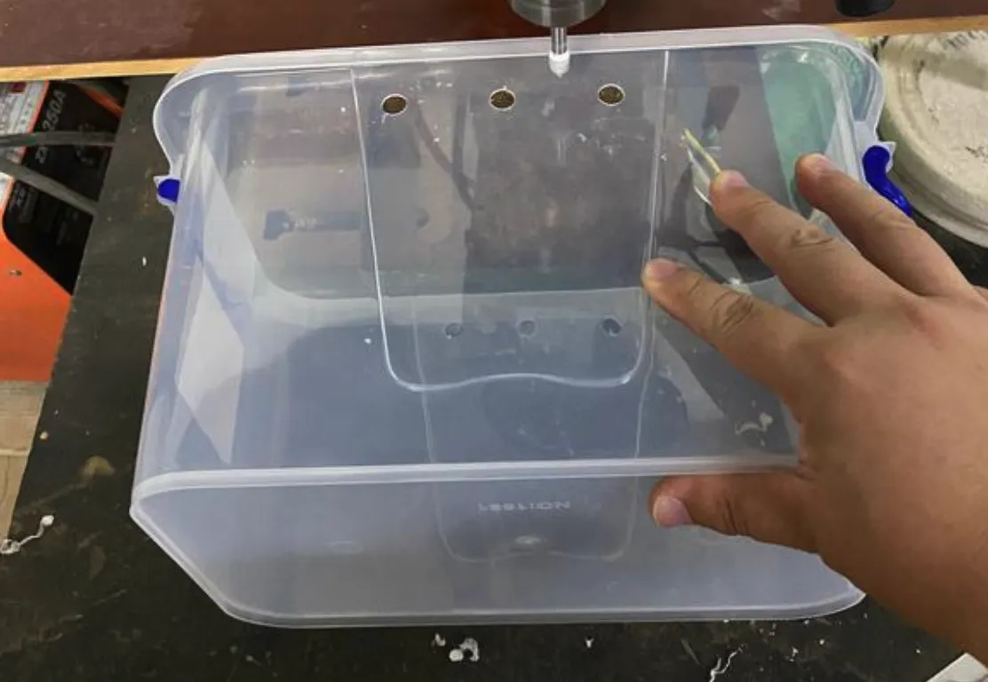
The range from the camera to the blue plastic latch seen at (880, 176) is 76.3 cm.
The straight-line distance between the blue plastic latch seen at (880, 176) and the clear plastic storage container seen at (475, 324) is 21.2 cm.
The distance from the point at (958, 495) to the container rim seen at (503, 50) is 30.3 cm.
